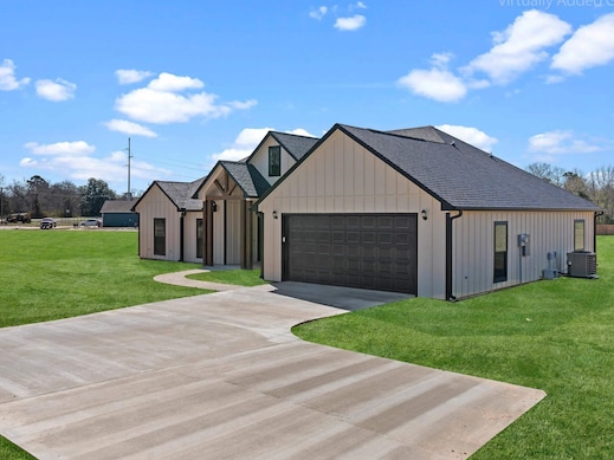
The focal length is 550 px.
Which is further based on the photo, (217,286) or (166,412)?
(217,286)

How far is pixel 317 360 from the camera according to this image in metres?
8.23

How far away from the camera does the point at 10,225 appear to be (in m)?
70.2

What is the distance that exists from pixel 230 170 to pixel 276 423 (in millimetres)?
16859

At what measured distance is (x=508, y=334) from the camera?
32.5 ft

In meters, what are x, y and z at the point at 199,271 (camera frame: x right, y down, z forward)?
(-4.11, 1.58, 20.70)

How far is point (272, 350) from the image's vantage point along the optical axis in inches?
346

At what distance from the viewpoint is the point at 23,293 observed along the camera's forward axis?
48.7 ft

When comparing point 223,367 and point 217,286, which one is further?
point 217,286

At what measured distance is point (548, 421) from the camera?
5809 mm

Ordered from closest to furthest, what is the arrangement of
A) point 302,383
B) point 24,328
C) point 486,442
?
point 486,442 → point 302,383 → point 24,328

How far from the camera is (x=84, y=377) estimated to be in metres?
7.24

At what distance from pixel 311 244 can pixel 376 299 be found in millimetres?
3774

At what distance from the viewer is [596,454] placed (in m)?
5.03

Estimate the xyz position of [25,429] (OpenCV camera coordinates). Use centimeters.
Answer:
(-285, 202, 539)

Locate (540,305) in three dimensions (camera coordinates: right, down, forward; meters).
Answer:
(5.44, 1.77, 13.05)

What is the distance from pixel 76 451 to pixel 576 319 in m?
9.94

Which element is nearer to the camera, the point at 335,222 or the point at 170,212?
the point at 335,222

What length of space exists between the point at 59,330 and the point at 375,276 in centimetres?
819

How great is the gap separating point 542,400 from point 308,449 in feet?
10.1

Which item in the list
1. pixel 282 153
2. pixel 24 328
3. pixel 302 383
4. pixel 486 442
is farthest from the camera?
pixel 282 153

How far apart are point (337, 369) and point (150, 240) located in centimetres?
2023

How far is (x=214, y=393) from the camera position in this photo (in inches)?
261
